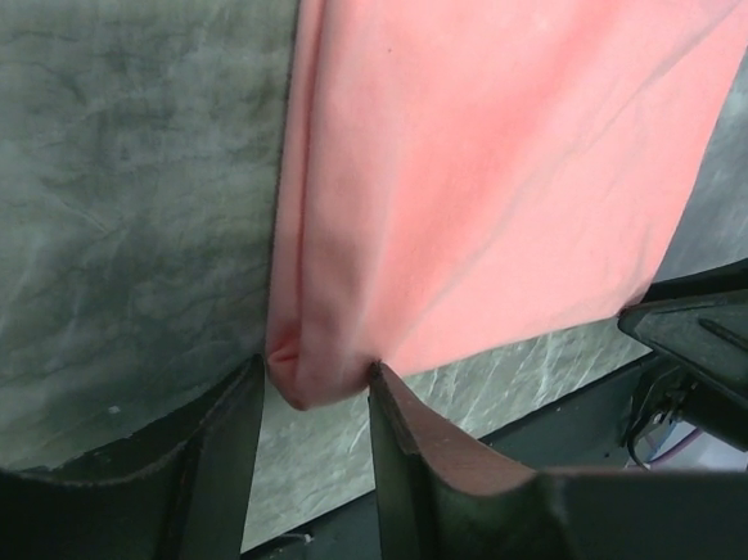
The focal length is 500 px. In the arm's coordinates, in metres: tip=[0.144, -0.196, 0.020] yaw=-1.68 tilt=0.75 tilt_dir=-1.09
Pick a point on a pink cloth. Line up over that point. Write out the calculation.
Pink cloth: pixel (492, 157)
Going straight down, the gripper lands at: (314, 371)
Error right in the picture: about 0.066 m
Error up in the picture: about 0.056 m
Picture right, in the arm's axes = (cos(yaw), sin(yaw)) = (cos(-1.68), sin(-1.68)) = (-0.109, -0.994)
Picture up, in the arm's axes = (-sin(yaw), cos(yaw)) = (0.994, -0.109)
Move = error right * picture right + error up * picture up = 0.066 * (-0.109, -0.994) + 0.056 * (0.994, -0.109) = (0.048, -0.072) m
New position = tip + move = (0.144, -0.196) + (0.048, -0.072) = (0.192, -0.268) m
Distance to move = sqrt(0.048^2 + (-0.072)^2) = 0.087 m
Lined up before the move (within 0.02 m)? 0.087 >= 0.02, so no
